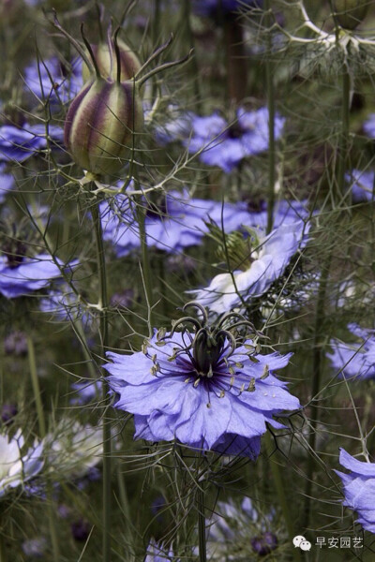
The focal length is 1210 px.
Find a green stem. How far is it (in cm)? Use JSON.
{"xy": [105, 387], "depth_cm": 28.3}
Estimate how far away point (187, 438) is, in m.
0.242
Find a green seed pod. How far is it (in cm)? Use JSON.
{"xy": [103, 125], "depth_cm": 28.2}
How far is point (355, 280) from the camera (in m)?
0.372
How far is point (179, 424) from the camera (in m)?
0.246
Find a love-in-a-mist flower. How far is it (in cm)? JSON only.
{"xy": [202, 387], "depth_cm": 25.8}
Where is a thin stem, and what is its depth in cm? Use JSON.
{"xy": [316, 382], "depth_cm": 35.9}
